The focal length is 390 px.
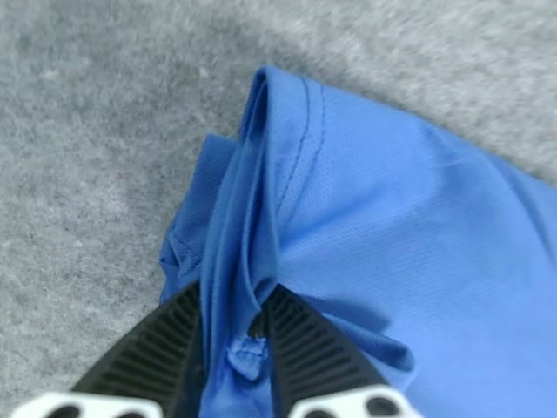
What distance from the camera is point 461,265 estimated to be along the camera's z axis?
5.82 inches

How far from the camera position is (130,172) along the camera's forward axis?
0.547 ft

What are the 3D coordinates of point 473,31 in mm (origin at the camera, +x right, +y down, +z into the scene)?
(76, -66, 151)

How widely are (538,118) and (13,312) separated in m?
0.23

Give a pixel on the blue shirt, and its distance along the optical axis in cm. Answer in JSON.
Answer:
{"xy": [392, 236], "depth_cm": 14.8}

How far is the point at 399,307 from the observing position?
0.15 metres

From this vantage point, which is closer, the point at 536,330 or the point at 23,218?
the point at 536,330

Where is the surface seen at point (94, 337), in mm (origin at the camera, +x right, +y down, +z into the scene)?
(-80, 60, 177)

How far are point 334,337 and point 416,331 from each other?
7.0 centimetres

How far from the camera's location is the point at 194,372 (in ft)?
0.31

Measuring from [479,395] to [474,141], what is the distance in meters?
0.10

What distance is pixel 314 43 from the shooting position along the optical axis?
0.506 ft

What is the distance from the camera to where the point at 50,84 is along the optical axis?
6.43 inches

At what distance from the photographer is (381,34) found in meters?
0.15

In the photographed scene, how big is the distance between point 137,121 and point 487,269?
0.485 feet

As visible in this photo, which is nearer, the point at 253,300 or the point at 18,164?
the point at 253,300

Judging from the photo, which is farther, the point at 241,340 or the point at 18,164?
the point at 18,164

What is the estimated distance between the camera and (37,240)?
0.564ft
